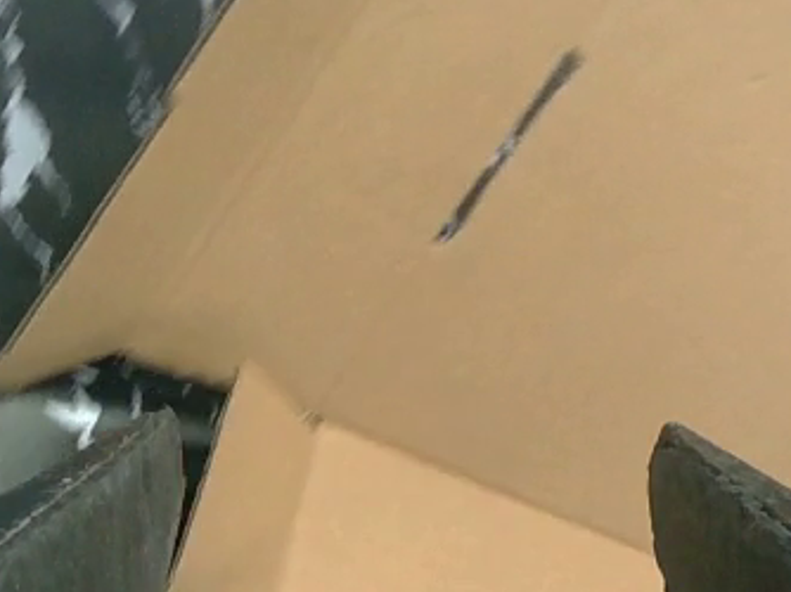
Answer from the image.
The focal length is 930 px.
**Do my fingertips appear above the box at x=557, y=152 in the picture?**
no

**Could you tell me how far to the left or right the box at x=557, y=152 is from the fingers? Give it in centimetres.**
3.9 centimetres right

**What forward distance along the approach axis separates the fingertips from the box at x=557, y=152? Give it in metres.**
0.121 metres

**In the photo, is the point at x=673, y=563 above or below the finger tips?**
below

